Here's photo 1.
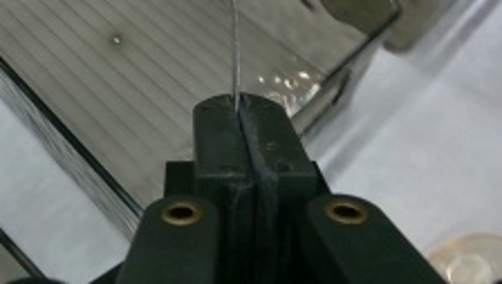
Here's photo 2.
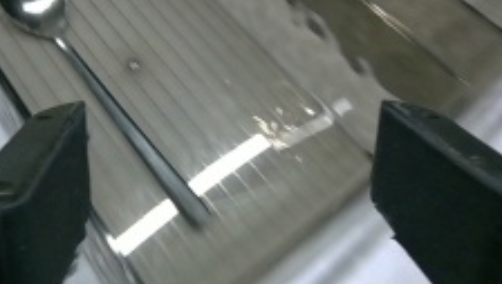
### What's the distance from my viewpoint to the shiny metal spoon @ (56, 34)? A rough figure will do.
261 mm

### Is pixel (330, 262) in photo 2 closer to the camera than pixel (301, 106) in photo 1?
No

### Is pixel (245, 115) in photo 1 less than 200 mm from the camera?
Yes

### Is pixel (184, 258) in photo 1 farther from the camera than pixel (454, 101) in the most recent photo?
No

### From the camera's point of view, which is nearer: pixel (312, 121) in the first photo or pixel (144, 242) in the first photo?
Pixel (144, 242) in the first photo

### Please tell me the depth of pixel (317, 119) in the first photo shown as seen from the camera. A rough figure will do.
247 mm

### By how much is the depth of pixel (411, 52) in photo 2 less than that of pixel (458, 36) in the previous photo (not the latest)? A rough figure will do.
109 mm

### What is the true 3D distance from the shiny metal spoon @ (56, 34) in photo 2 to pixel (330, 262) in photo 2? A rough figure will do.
188 mm

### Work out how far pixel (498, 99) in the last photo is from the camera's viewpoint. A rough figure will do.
316 mm

